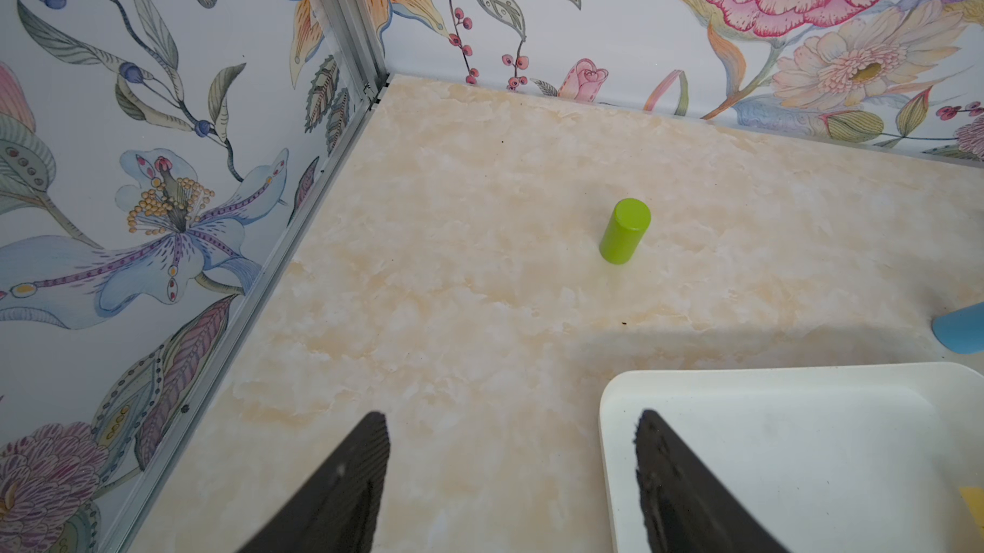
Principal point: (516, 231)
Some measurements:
Query: camera frame is x right, y down, z forward. where is the small green cylinder, in millimeters?
Result: [93, -8, 286]
